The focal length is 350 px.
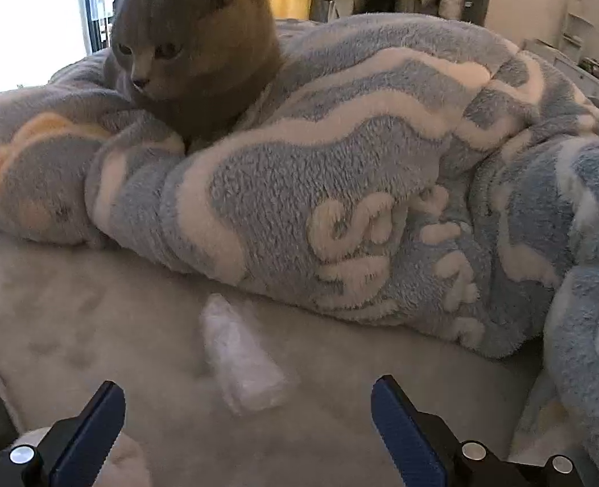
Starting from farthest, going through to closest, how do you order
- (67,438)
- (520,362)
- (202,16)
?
(520,362) > (202,16) > (67,438)

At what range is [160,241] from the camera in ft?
0.58

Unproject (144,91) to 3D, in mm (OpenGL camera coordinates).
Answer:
(-94, 100, -192)

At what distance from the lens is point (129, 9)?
152 millimetres

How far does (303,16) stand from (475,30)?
61.54 inches

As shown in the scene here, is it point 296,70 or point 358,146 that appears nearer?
point 358,146

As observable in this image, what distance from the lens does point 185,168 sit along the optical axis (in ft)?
0.59

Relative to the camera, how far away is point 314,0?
138.1 centimetres

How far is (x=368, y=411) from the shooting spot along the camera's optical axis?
171 millimetres

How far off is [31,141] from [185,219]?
0.12 m

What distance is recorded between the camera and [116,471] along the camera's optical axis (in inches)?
3.71

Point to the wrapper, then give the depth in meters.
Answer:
(243, 357), 0.153 meters

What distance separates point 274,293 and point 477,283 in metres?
0.13

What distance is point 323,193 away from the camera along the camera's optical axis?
0.17 metres

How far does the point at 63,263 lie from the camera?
204 mm

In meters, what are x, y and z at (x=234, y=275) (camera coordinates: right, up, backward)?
(-0.034, -0.017, -0.183)

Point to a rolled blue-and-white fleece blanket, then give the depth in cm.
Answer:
[362, 174], 17.3 cm

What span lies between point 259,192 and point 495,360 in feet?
0.63

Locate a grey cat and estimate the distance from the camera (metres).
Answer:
(191,49), 0.168 metres

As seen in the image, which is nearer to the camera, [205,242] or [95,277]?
[205,242]
